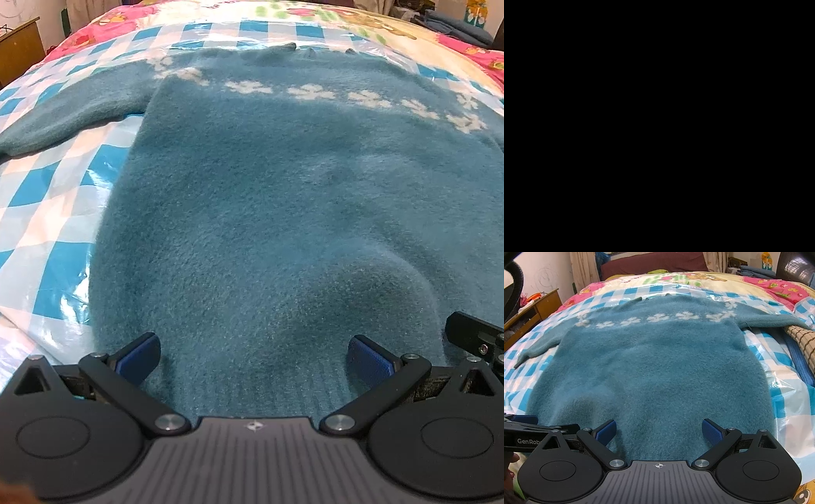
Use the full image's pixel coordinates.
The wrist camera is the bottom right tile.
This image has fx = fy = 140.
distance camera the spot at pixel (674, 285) 50.6 centimeters
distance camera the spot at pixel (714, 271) 141.8 centimeters
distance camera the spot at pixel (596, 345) 29.0 centimeters
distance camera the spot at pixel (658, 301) 40.3 centimeters
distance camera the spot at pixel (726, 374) 19.0 centimeters
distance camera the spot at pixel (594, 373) 24.1 centimeters
